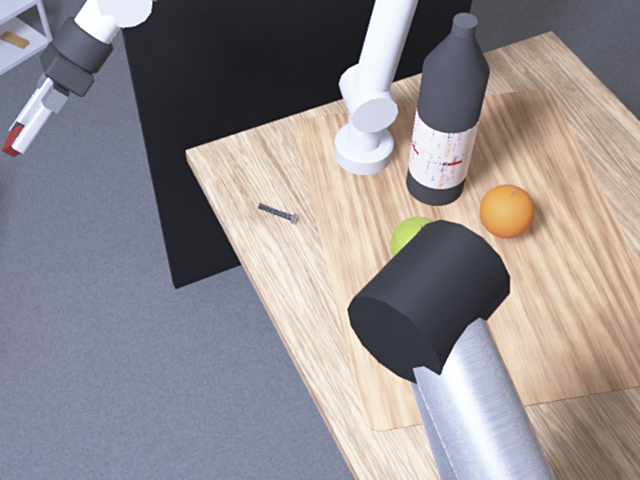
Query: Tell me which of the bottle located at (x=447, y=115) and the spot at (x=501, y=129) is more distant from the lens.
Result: the spot at (x=501, y=129)
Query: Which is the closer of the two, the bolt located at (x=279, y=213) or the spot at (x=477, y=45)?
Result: the spot at (x=477, y=45)
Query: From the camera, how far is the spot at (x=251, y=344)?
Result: 6.6ft
